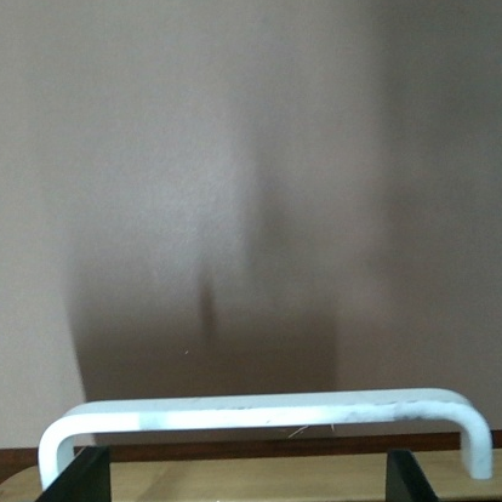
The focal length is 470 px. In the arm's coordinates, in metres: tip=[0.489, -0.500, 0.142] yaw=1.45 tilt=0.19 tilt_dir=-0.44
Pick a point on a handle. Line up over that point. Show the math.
Handle: pixel (263, 414)
Spot straight below the gripper: (276, 317)
Error right in the image ≈ 0.004 m
Error up in the image ≈ 0.014 m, after correcting for the viewing angle (in raw pixels, the point is below the landing spot)
Image right, in the arm's axes = (cos(yaw), sin(yaw)) = (cos(1.45), sin(1.45)) = (0.121, 0.993)
Image up, in the arm's axes = (-sin(yaw), cos(yaw)) = (-0.993, 0.121)
Move = error right · image right + error up · image up = 0.004 · (0.121, 0.993) + 0.014 · (-0.993, 0.121) = (-0.013, 0.006) m
Goal = tip + move = (0.489, -0.500) + (-0.013, 0.006) = (0.476, -0.494) m
Length of the move = √((-0.013)² + 0.006²) = 0.014 m
Already lined up (within 0.02 m)? 0.014 < 0.02, so yes
